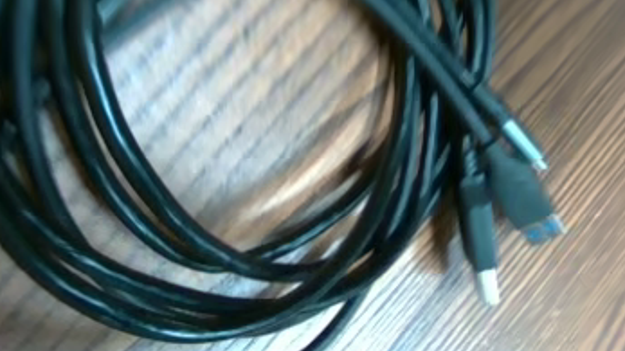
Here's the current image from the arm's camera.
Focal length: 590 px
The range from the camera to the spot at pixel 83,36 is 5 inches.
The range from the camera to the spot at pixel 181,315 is 6 inches.
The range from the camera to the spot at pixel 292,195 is 6 inches.
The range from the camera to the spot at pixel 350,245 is 6 inches.
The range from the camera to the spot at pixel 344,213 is 6 inches.
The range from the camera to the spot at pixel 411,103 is 6 inches.
